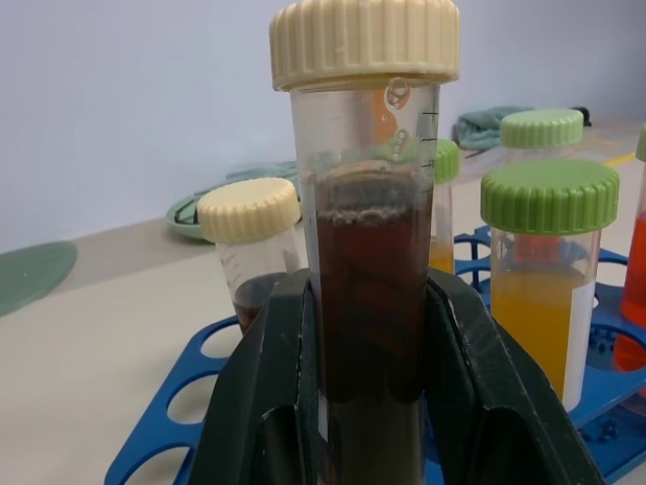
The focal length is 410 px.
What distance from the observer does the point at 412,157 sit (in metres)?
0.071

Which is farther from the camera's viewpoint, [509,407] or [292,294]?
[292,294]

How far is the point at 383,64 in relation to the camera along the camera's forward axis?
0.205 feet

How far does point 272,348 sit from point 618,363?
0.154 meters

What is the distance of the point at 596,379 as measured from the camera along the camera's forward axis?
0.449 feet

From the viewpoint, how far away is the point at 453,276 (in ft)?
0.276

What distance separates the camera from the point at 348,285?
0.074 meters

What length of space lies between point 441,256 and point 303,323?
115 mm

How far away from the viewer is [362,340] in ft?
0.247

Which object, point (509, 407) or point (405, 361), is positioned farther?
point (405, 361)

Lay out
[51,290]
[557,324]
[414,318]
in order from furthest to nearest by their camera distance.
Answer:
[51,290] → [557,324] → [414,318]

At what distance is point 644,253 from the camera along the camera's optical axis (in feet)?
0.502

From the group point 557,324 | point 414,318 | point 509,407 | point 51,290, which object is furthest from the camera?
point 51,290

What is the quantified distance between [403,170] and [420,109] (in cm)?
1.1

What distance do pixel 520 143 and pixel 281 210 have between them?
0.372ft

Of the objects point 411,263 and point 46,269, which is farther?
point 46,269

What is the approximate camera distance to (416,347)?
79mm

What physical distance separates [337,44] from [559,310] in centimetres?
9.5

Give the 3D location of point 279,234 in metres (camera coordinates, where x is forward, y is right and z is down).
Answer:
(0.141, -0.015, -0.003)

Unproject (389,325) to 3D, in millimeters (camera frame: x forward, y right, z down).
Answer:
(74, 12, 15)

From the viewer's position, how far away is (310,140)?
0.073 metres

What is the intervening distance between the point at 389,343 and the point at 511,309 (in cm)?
6.3

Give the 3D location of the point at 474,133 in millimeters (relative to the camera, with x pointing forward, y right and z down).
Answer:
(681, 251, -182)
